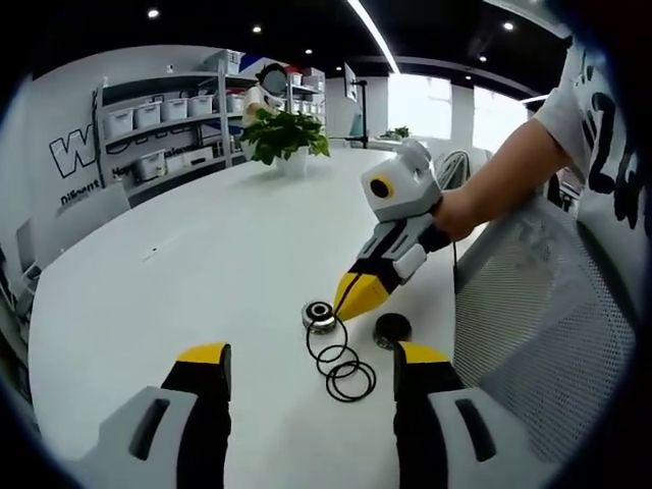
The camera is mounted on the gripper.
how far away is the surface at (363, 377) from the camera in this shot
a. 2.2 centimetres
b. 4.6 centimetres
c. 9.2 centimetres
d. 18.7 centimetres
d. 18.7 centimetres
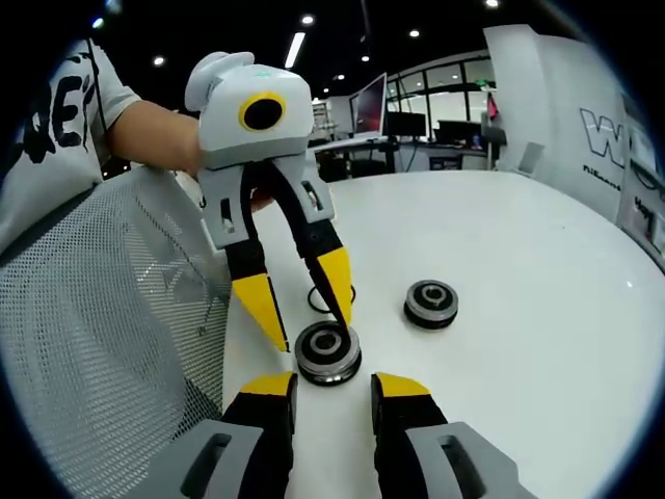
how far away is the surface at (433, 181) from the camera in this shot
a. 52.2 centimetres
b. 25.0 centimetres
a. 52.2 centimetres
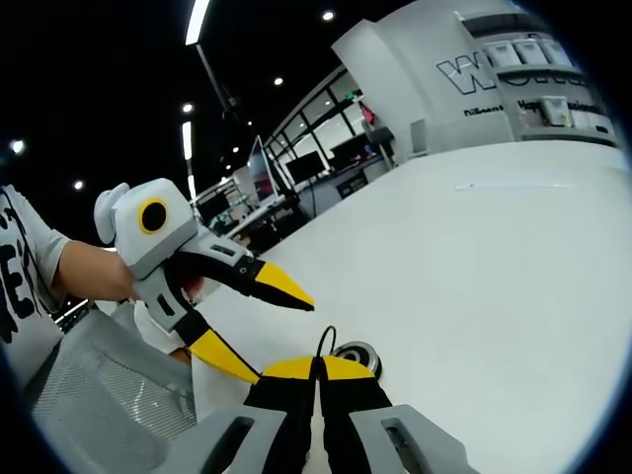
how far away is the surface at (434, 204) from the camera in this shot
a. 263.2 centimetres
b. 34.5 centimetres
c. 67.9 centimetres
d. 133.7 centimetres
b. 34.5 centimetres
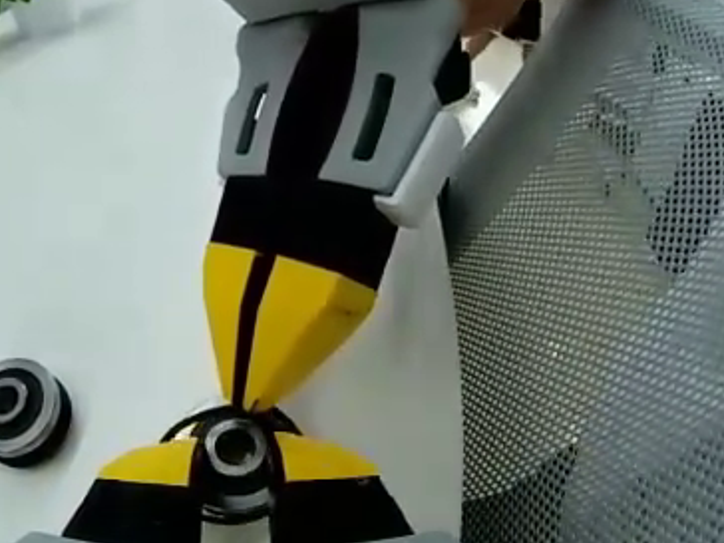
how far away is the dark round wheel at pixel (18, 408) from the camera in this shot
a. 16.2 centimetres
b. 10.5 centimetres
b. 10.5 centimetres
